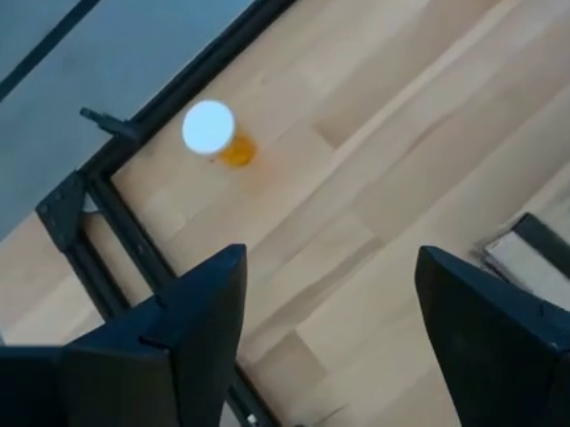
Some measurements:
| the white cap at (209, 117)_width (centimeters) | 4.5 |
